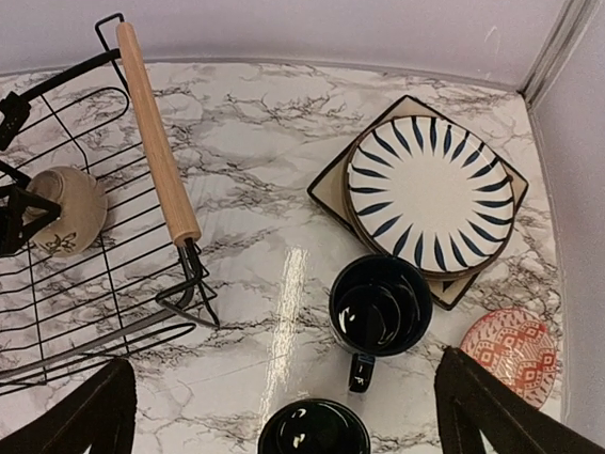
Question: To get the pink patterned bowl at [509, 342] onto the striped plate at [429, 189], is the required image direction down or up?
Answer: up

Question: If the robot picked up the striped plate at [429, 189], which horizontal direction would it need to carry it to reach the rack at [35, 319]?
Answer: left

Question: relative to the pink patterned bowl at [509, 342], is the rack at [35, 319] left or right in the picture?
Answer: left

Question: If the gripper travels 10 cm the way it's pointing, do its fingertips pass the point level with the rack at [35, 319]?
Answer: No.

